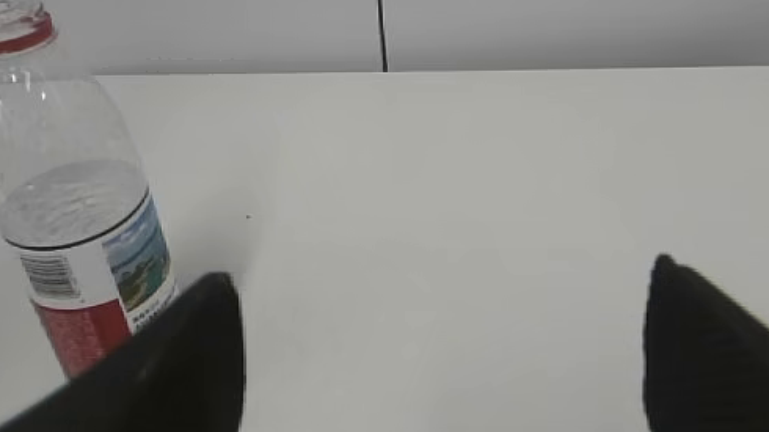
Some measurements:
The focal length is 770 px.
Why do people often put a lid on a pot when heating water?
A lid keeps heat in, so the water boils sooner.
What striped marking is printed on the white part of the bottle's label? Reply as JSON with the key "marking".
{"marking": "barcode"}
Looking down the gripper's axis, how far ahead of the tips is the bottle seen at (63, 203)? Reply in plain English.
For the fingertips to be even with the bottle seen at (63, 203), the arm must advance 194 mm.
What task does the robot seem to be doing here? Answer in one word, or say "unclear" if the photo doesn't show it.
Unclear
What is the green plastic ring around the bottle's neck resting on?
The ring around the bottle's neck is red, not green, and it sits on the clear plastic of the bottle.
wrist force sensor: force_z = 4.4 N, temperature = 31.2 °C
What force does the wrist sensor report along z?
The wrist sensor reports a force of 4.4 N along z.
